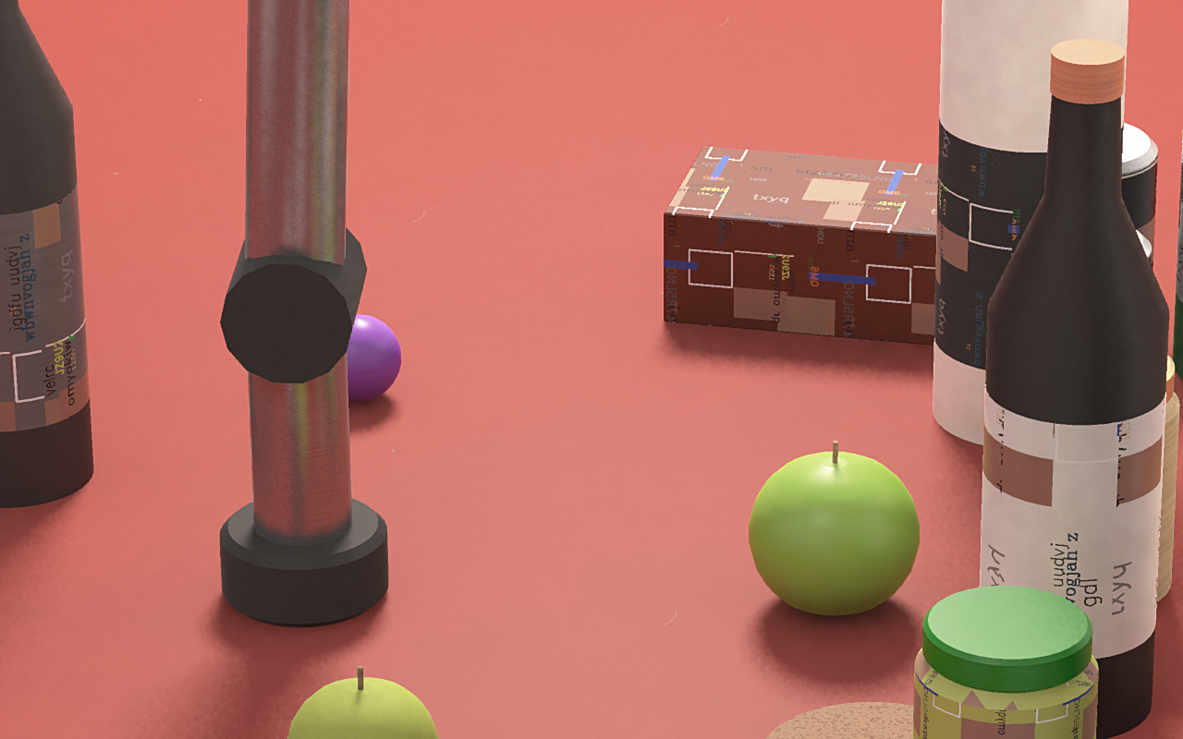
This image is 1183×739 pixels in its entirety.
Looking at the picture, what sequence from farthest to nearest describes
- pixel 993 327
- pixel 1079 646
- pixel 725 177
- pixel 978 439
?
pixel 725 177 > pixel 978 439 > pixel 993 327 > pixel 1079 646

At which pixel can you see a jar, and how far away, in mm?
(1006, 668), 1843 mm

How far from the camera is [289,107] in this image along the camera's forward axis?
2.043m

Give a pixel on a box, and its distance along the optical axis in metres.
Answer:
(803, 246), 2.404 metres

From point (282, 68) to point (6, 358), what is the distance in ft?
0.853

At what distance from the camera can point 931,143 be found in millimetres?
2663

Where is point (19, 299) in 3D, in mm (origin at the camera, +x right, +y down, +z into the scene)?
(-266, -32, 2206)

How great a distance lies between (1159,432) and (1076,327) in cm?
7.1

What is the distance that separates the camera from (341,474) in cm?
212.7

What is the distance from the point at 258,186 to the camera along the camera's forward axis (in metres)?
2.065

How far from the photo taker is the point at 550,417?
2.335m

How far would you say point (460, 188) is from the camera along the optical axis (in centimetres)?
260.8

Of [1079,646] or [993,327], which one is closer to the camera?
[1079,646]

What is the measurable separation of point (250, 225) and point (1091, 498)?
0.389m

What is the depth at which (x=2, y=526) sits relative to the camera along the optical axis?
2.230 metres

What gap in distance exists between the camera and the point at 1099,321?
1954mm

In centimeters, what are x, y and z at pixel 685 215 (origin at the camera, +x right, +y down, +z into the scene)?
(4.8, -7.8, 241.3)

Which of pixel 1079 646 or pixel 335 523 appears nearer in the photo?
pixel 1079 646
